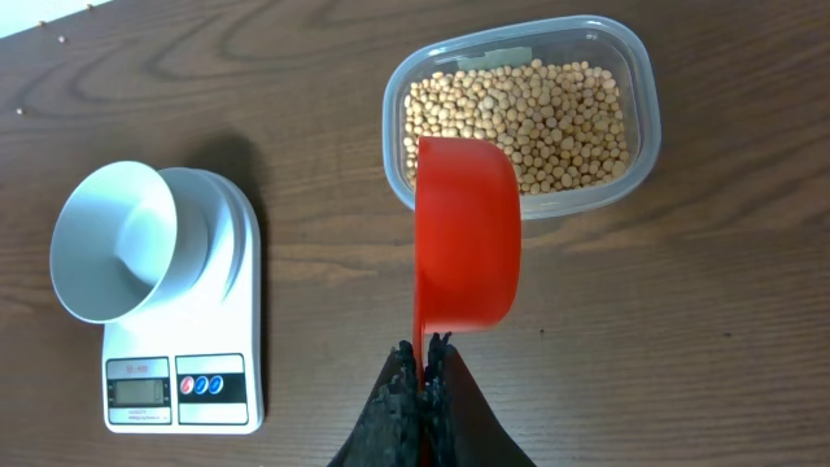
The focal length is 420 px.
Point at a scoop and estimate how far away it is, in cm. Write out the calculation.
Pixel: (468, 214)
Edge pixels: (417, 255), (519, 258)
Size in pixels = √((519 - 417)² + (258 - 255)²) = 102 px
True size ≈ 2.4 cm
Distance = focal length · true size / size in pixels = 420 · 2.4 / 102 = 9.9 cm
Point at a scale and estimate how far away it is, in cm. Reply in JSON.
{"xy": [179, 356], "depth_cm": 34.4}
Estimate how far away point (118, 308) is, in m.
0.321
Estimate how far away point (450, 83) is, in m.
0.284
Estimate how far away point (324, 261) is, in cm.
34.8
